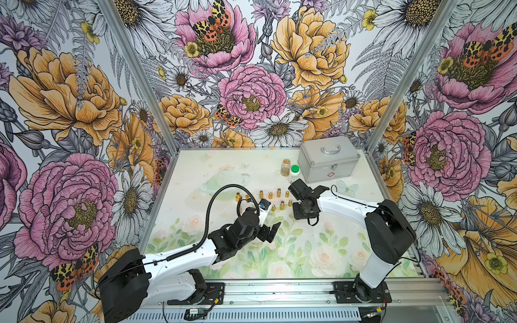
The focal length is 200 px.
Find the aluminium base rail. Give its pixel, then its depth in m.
(251, 302), 0.739 m
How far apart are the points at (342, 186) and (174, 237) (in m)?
0.848
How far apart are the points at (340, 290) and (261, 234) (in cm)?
36.9
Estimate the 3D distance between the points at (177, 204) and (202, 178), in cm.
17.9
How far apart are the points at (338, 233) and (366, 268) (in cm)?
28.4
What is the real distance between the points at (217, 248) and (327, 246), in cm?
51.5
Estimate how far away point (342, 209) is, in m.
0.579
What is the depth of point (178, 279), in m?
0.592
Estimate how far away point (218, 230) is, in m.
0.635
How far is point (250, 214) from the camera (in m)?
0.627
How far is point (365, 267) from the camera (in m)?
0.620
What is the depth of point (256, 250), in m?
0.861
